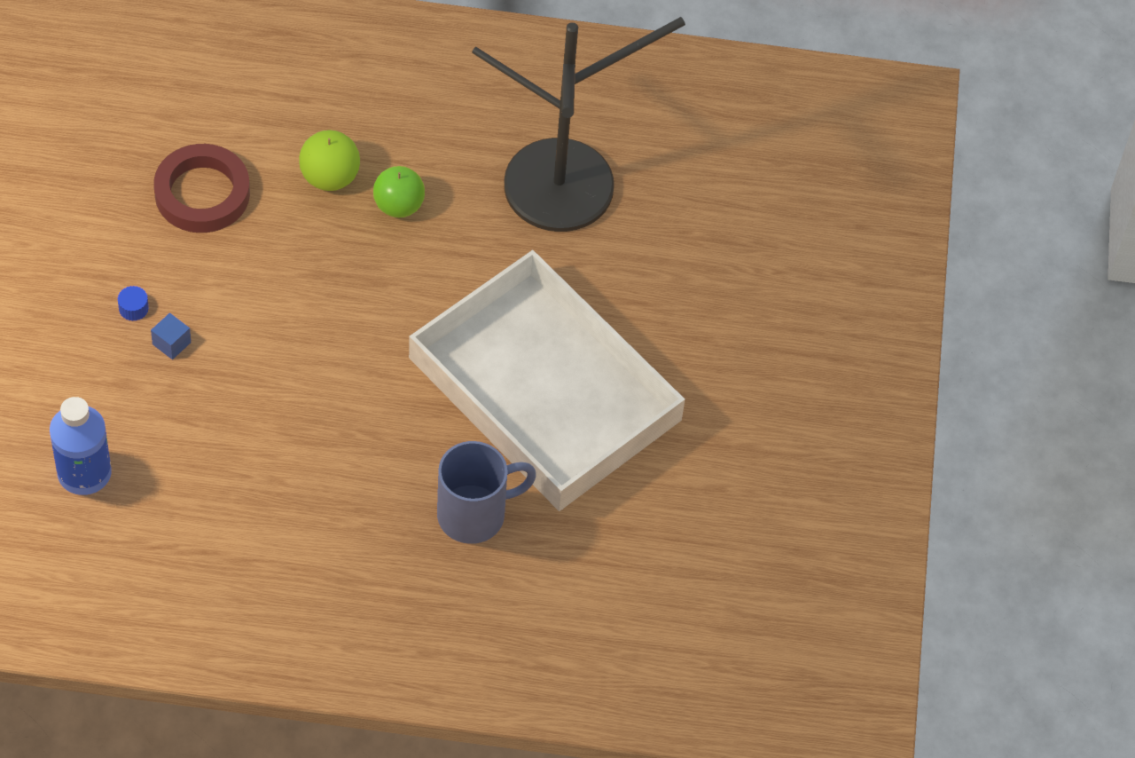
What's the distance from my viewpoint to pixel [480, 421]? Use a full sentence.
Answer: The depth of pixel [480, 421] is 3.59 metres.
how far away is the block at [170, 335] from the mug at [475, 491]
Reply in plain English.
Answer: Straight-line distance, the mug at [475, 491] to the block at [170, 335]: 0.40 metres.
depth of the mug at [475, 491]
Use a full sentence.
Answer: Measured from the camera, the mug at [475, 491] is 3.56 metres away.
Range to the tray at [546, 379]? Use a full sentence.
Answer: Seen from the camera, the tray at [546, 379] lies at a depth of 3.65 metres.
When you look at this picture and think about how far things are from the camera, which would you say is nearer, the cap at [133, 303] or pixel [637, 23]? Use a full sentence.
Answer: Comparing the cap at [133, 303] with pixel [637, 23], the nearer to the camera is the cap at [133, 303].
